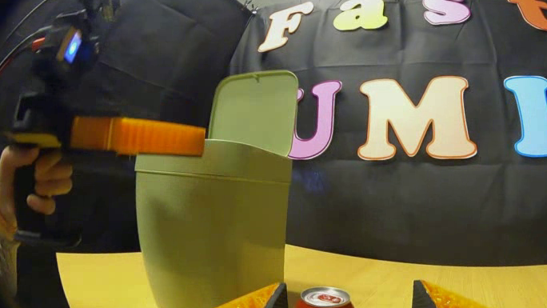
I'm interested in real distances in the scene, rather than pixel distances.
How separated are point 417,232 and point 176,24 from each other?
1401 mm

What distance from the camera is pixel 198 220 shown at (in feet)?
0.91

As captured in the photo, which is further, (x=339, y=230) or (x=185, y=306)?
(x=339, y=230)

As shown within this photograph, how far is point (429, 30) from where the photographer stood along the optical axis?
2.358ft

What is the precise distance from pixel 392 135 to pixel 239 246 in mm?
629

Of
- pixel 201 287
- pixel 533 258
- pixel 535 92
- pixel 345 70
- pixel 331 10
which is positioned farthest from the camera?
pixel 331 10

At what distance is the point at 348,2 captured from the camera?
3.337 feet

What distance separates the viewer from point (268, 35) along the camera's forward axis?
1249 millimetres

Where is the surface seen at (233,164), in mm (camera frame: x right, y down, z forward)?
(-45, 13, 286)

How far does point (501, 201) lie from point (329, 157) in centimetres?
57.9

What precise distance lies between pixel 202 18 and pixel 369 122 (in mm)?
1046

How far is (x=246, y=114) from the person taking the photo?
0.51 metres

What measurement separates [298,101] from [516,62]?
83.3 cm

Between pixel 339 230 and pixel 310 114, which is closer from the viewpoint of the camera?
pixel 339 230

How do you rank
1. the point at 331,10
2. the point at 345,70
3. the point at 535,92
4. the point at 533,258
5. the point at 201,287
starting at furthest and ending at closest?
the point at 331,10, the point at 345,70, the point at 535,92, the point at 533,258, the point at 201,287

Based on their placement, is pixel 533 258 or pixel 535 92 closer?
pixel 533 258

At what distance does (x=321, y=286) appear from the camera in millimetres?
504

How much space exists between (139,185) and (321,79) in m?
0.83

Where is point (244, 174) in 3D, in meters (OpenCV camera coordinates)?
(-0.035, 0.027, 0.299)

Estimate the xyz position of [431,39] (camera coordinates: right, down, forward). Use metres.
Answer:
(0.528, -0.496, 0.707)

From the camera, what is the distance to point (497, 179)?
48.9 centimetres

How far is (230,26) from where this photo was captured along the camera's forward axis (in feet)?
4.08

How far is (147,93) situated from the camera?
93.8 cm
